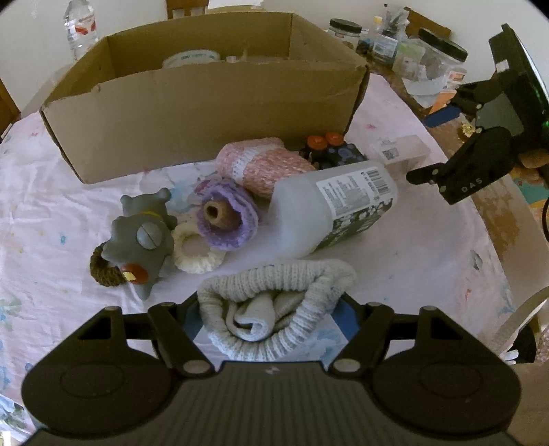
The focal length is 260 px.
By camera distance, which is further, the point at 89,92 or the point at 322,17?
the point at 322,17

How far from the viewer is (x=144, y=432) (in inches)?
1.33

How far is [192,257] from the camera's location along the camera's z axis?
17.8 cm

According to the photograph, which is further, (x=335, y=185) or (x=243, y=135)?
(x=243, y=135)

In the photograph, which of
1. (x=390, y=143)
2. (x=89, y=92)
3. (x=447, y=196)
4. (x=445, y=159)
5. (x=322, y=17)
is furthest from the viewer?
(x=322, y=17)

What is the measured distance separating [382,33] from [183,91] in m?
0.513

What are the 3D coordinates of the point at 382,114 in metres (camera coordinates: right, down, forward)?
(0.161, -0.168, 0.319)

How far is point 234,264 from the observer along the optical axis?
7.50 inches

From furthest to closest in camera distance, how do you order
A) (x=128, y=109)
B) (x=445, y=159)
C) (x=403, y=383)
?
(x=445, y=159)
(x=128, y=109)
(x=403, y=383)

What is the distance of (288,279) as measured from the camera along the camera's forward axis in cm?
12.1

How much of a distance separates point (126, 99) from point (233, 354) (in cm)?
18.9

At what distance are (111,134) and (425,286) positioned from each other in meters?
0.304

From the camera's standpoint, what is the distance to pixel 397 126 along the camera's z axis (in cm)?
31.0

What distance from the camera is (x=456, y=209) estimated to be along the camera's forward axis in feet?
0.787

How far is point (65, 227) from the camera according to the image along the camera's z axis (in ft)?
0.625

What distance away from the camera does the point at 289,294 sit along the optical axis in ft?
0.407

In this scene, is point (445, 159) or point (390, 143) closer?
point (390, 143)

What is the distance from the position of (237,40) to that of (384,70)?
33.0 centimetres

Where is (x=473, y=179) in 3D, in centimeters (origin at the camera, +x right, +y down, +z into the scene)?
(16.2, -4.1, 15.4)

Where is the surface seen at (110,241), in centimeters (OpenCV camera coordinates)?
(-9.8, 0.7, 13.4)

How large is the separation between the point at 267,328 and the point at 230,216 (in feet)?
0.269

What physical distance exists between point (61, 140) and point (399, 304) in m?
0.326

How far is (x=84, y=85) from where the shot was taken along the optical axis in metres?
0.197
